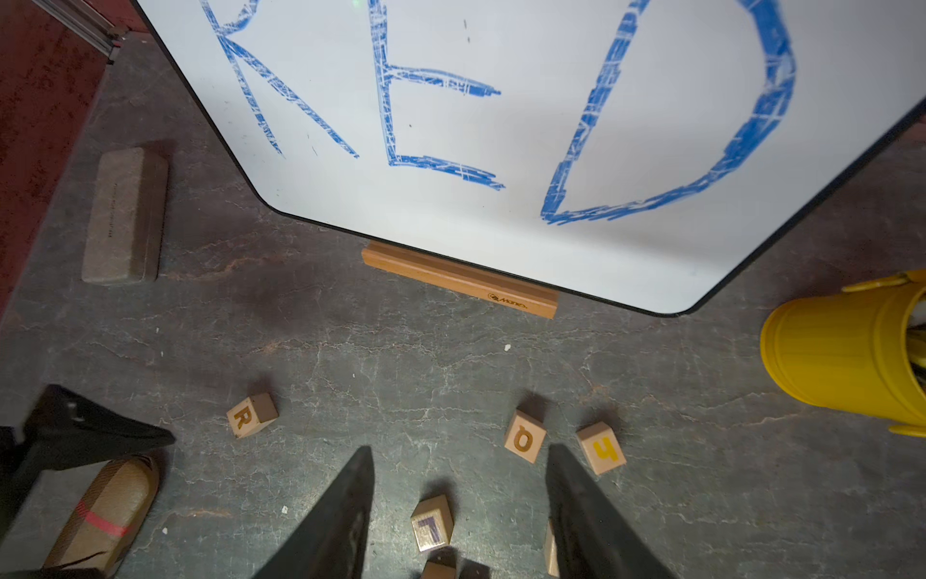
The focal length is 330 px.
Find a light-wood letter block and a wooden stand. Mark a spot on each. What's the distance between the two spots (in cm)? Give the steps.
Light-wood letter block: pixel (596, 437), depth ≈ 29.1 cm
Wooden stand: pixel (432, 270), depth ≈ 30.5 cm
Gap in the image plane ≈ 20.4 cm
Depth gap = 30.5 - 29.1 = 1.4 cm
Distance = √(gap in the image plane² + depth gap²) = √(20.4² + 1.4²) = 20.4 cm
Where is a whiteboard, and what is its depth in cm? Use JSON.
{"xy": [590, 147], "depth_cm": 18.8}
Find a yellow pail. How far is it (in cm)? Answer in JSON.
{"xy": [834, 340], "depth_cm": 24.1}
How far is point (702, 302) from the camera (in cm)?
25.3
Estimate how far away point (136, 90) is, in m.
0.472
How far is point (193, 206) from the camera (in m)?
0.425
